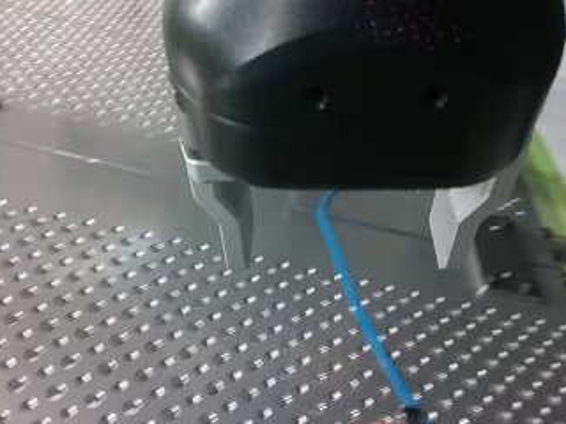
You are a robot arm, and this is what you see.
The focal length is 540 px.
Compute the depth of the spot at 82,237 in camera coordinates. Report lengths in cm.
About 37.2 centimetres.
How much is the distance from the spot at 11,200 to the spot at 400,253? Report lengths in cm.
About 29.0 centimetres.
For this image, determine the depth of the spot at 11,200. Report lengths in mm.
About 385 millimetres.
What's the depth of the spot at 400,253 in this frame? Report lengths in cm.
About 42.9 centimetres.
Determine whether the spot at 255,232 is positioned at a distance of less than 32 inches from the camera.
Yes.
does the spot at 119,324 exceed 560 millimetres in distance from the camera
No.
